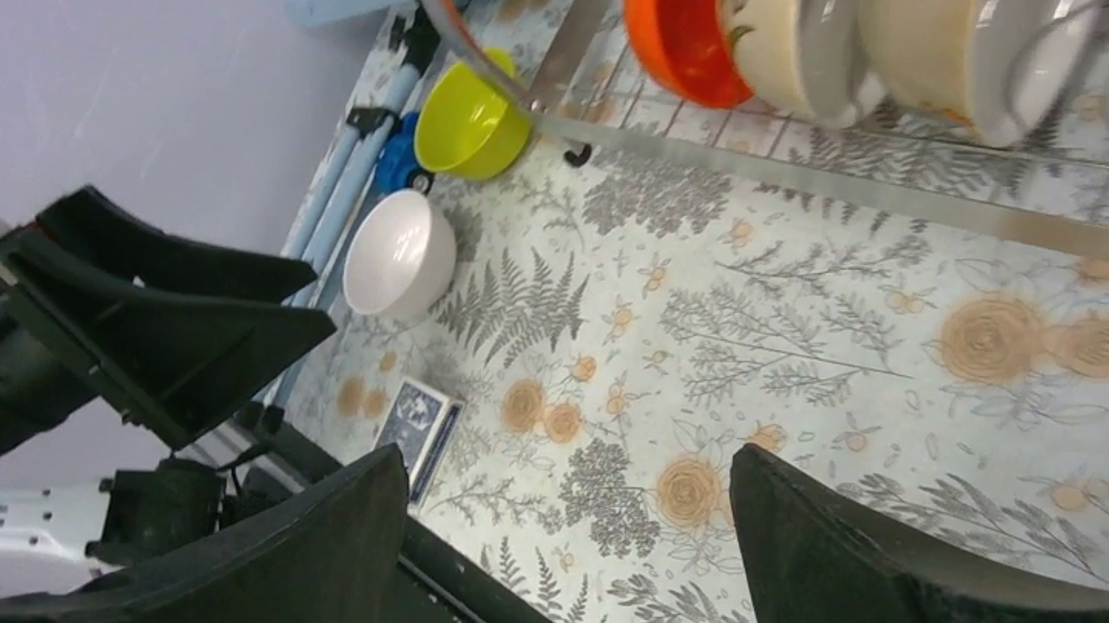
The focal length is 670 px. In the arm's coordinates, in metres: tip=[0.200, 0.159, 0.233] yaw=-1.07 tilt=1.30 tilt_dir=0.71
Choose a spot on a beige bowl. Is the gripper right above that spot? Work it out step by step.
Beige bowl: pixel (788, 30)
Where the gripper would land: (860, 540)
Gap right in the picture ≈ 0.035 m (as if seen from straight overhead; perspective puts the point's pixel left of the landing spot)
Gap up in the picture ≈ 0.195 m
Picture right, in the arm's axes = (cos(yaw), sin(yaw)) = (cos(-1.07), sin(-1.07)) = (0.480, -0.877)
Picture up, in the arm's axes = (-sin(yaw), cos(yaw)) = (0.877, 0.480)
Move = gap right × picture right + gap up × picture up = 0.035 × (0.480, -0.877) + 0.195 × (0.877, 0.480) = (0.188, 0.063) m
Goal = tip + move = (0.200, 0.159) + (0.188, 0.063) = (0.388, 0.222) m
Length of the move = √(0.188² + 0.063²) = 0.198 m
Lined up (within 0.02 m)? 0.198 ≥ 0.02, so no
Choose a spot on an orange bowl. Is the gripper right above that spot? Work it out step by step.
Orange bowl: pixel (693, 39)
Where the gripper would land: (860, 540)
Gap right in the picture ≈ -0.024 m
Gap up in the picture ≈ 0.260 m
Picture right, in the arm's axes = (cos(yaw), sin(yaw)) = (cos(-1.07), sin(-1.07)) = (0.480, -0.877)
Picture up, in the arm's axes = (-sin(yaw), cos(yaw)) = (0.877, 0.480)
Move = gap right × picture right + gap up × picture up = -0.024 × (0.480, -0.877) + 0.260 × (0.877, 0.480) = (0.216, 0.146) m
Goal = tip + move = (0.200, 0.159) + (0.216, 0.146) = (0.416, 0.305) m
Length of the move = √(0.216² + 0.146²) = 0.261 m
Lined up (within 0.02 m)? 0.261 ≥ 0.02, so no
